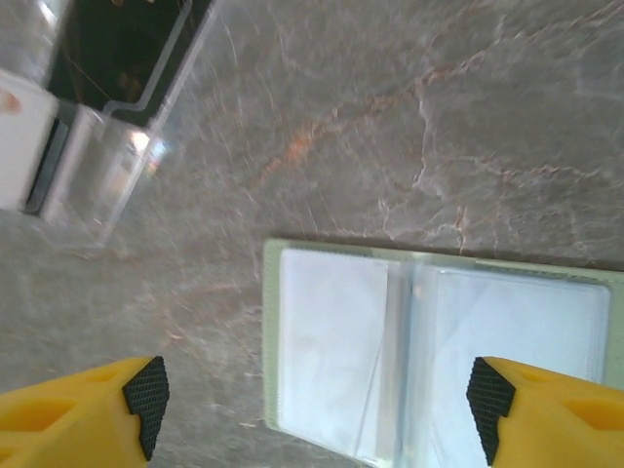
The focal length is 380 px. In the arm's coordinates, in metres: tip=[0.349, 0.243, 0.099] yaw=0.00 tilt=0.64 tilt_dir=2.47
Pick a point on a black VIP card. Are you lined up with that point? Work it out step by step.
Black VIP card: at (113, 39)
Spot straight below the gripper: (412, 301)
Gap right in the picture ~ -0.140 m
Gap up in the picture ~ 0.124 m
Picture right, in the arm's axes = (cos(yaw), sin(yaw)) = (cos(0.00), sin(0.00)) = (1.000, 0.000)
Picture up, in the arm's axes = (-sin(yaw), cos(yaw)) = (0.000, 1.000)
Move = gap right * picture right + gap up * picture up = -0.140 * (1.000, 0.000) + 0.124 * (0.000, 1.000) = (-0.140, 0.124) m
Target = tip + move = (0.349, 0.243) + (-0.140, 0.124) = (0.209, 0.367) m
Distance to move = sqrt((-0.140)**2 + 0.124**2) = 0.187 m
Lined up (within 0.02 m)? 0.187 >= 0.02, so no
